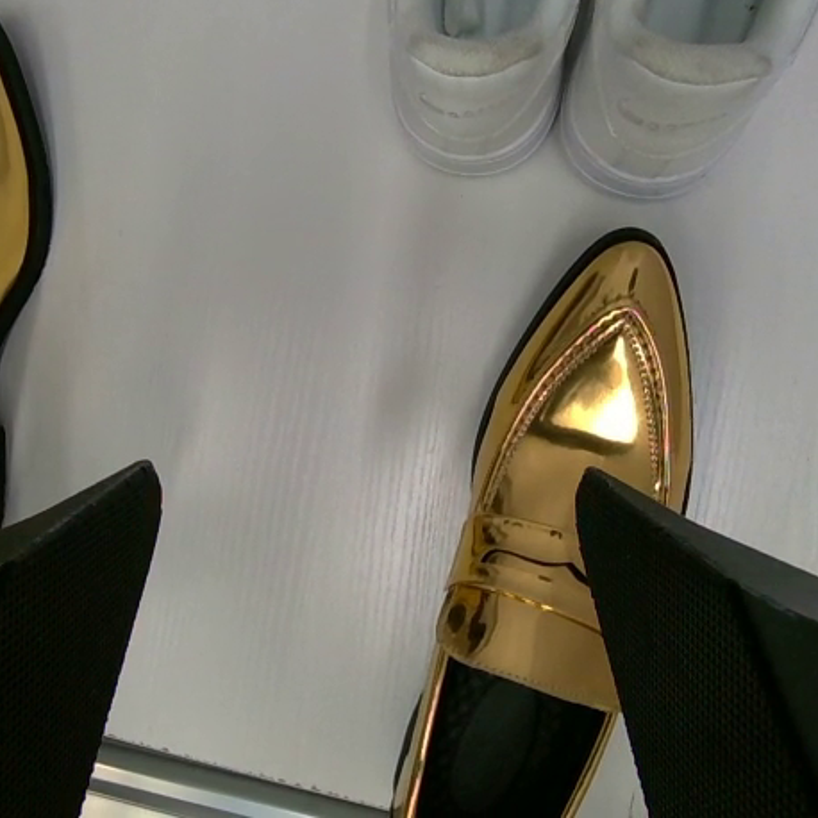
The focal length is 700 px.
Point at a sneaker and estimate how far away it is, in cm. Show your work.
Pixel: (670, 125)
Edge pixels: (589, 36), (767, 90)
Size in the image = sqrt((767 - 589)^2 + (90 - 36)^2) = 186 px
Real size ≈ 6.0 cm
Depth = focal length * real size / size in the image = 700 * 6.0 / 186 = 22.6 cm
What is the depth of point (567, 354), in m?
0.284
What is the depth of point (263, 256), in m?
0.349
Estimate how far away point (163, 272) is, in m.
0.358
